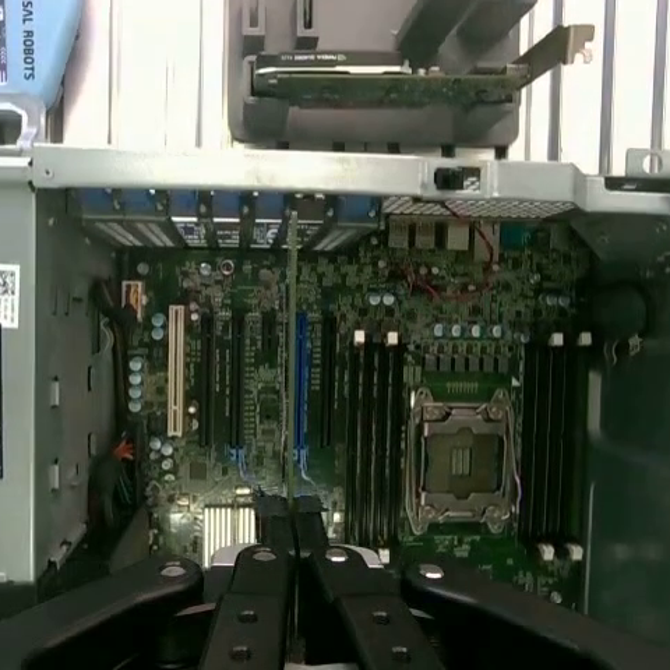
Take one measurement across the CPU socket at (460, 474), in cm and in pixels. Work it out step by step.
True size ≈ 8.2 cm
Edge pixels: (460, 404), (460, 521)
Apparent size = 521 − 404 = 117 px
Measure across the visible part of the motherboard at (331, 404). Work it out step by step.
True size ≈ 30.8 cm
Edge pixels: (129, 397), (573, 414)
Apparent size = √((573 − 129)² + (414 − 397)²) = 444 px
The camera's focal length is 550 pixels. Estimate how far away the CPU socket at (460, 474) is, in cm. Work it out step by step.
Depth = focal length × true size ÷ apparent size = 550 × 8.2 ÷ 117 = 38.5 cm
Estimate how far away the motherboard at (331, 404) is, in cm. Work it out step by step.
Depth = focal length × true size ÷ apparent size = 550 × 30.8 ÷ 444 = 38.2 cm
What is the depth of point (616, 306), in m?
0.357
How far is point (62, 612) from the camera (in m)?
0.084
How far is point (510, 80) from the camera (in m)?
0.315
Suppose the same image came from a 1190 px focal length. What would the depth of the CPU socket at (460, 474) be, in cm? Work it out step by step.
Depth = focal length × true size ÷ apparent size = 1190 × 8.2 ÷ 117 = 83.4 cm
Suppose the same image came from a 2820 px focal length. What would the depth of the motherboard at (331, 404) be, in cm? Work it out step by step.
Depth = focal length × true size ÷ apparent size = 2820 × 30.8 ÷ 444 = 195.6 cm
